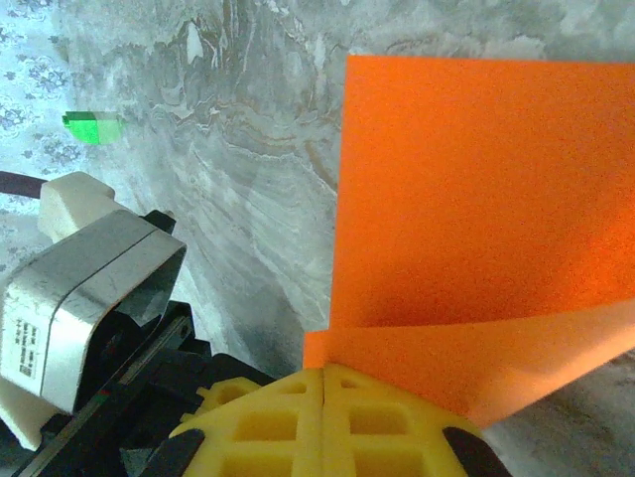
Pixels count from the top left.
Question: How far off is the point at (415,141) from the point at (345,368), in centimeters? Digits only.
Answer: 5.3

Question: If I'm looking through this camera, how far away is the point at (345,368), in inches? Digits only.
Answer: 3.5

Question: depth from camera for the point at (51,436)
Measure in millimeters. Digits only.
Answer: 120

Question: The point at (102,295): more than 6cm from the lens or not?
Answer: yes

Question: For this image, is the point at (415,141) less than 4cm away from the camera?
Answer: no

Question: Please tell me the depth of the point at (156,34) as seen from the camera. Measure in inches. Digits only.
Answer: 9.1

